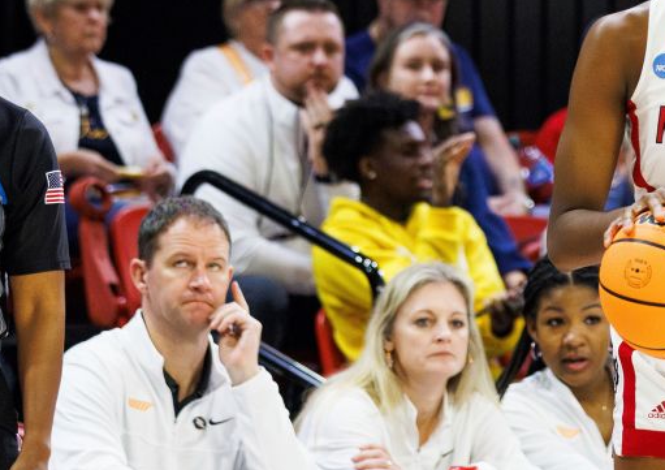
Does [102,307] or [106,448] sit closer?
[106,448]

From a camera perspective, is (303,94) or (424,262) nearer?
(424,262)

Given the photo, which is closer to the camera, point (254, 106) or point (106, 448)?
point (106, 448)

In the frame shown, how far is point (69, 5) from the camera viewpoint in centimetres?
1546

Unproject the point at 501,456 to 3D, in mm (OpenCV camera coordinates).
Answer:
(485, 634, 11027)

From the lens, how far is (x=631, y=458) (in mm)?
7321

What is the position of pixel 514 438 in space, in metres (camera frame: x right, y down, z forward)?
(0.53, 0.59, 11.15)

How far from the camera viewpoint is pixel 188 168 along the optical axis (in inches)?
575

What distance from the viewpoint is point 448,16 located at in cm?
2018

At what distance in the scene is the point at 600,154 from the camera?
7.37 metres

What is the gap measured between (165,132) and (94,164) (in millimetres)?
2410

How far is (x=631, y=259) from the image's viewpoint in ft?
22.3

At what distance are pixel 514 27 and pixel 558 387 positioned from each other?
8960 mm

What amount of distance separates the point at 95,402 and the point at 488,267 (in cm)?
387

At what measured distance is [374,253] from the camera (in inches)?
533

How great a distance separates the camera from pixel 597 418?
38.5 ft

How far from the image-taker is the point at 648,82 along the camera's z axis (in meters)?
7.31

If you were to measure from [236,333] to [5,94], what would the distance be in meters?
4.99

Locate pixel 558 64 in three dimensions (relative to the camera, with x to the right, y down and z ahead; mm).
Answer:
(1220, -919, 20749)

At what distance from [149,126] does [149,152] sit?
35 centimetres

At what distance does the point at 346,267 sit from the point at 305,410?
1891mm

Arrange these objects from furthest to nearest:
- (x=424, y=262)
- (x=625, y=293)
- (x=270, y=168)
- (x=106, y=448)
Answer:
(x=270, y=168), (x=424, y=262), (x=106, y=448), (x=625, y=293)

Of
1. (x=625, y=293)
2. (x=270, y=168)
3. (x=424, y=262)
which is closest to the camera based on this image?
(x=625, y=293)
